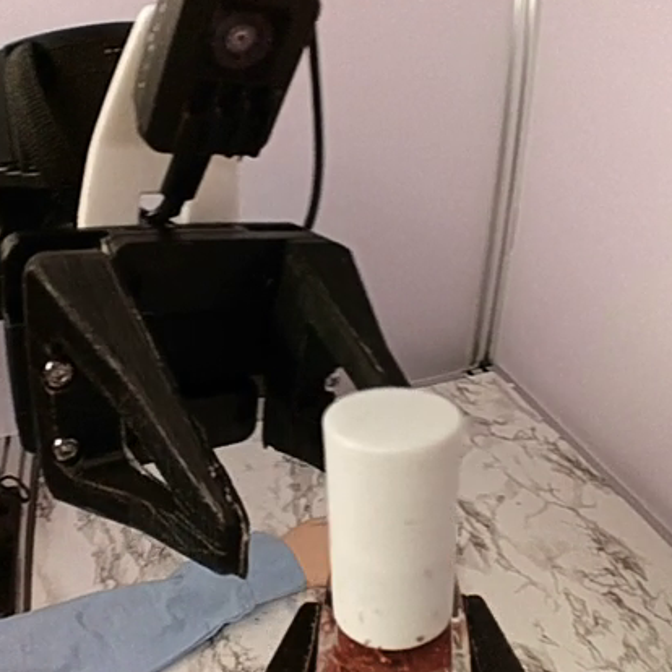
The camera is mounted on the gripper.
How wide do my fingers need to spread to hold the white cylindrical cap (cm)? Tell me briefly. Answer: Approximately 1.6 cm.
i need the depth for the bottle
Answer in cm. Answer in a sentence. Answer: I'd say 6.9 cm.
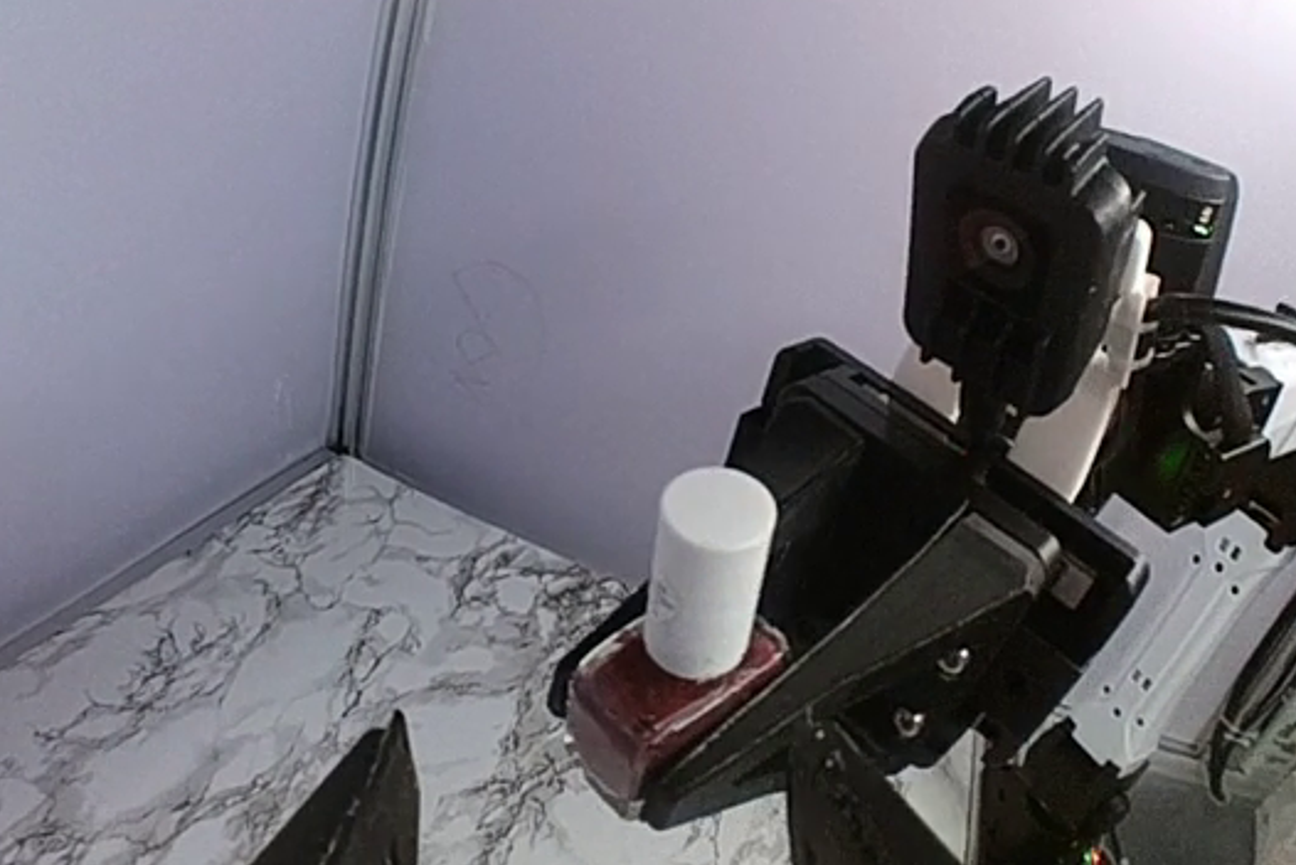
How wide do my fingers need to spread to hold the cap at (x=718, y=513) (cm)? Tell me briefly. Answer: Approximately 1.5 cm.
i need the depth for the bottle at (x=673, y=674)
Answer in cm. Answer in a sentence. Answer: I'd say 11.9 cm.
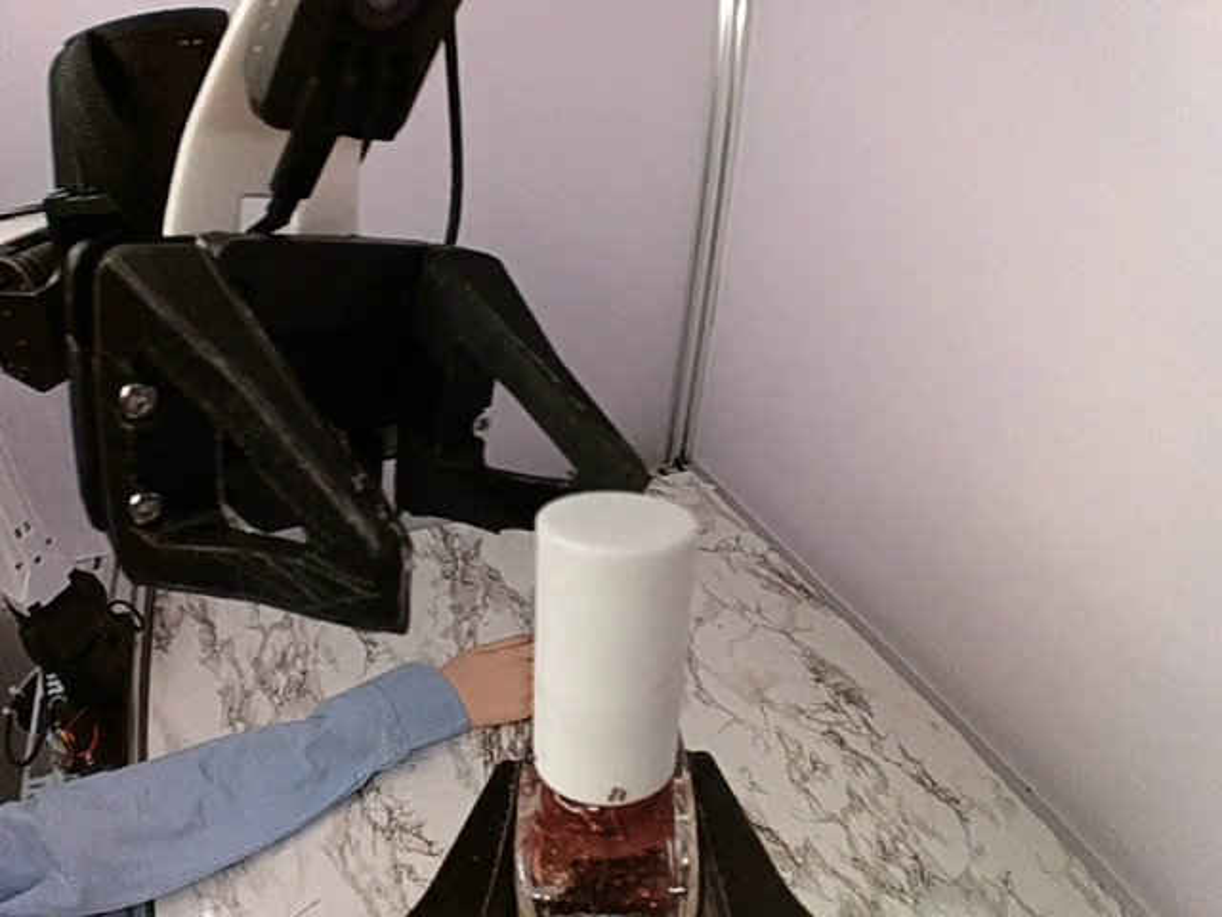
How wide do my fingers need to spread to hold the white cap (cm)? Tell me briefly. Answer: Approximately 1.5 cm.
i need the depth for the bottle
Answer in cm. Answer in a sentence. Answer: I'd say 6.4 cm.
